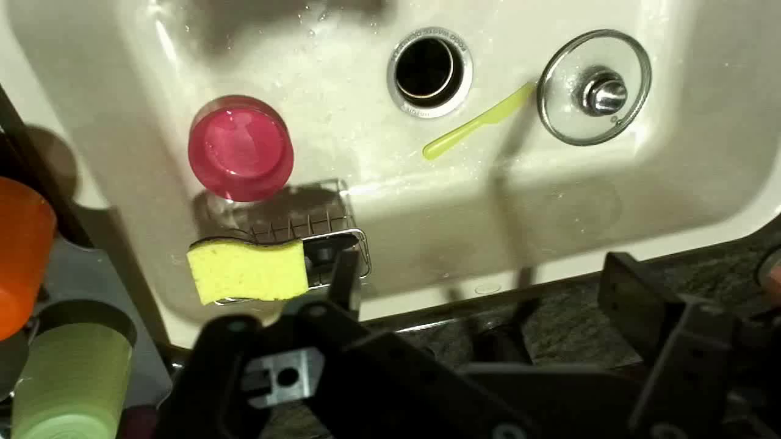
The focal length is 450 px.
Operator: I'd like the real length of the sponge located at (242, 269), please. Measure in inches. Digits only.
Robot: 5
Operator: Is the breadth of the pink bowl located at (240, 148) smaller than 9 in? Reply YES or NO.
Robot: YES
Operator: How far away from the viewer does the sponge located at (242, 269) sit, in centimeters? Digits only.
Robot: 47
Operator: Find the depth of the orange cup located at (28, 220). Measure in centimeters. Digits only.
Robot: 27
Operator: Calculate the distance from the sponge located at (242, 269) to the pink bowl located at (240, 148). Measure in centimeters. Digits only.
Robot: 18
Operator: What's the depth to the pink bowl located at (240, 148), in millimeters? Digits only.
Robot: 567
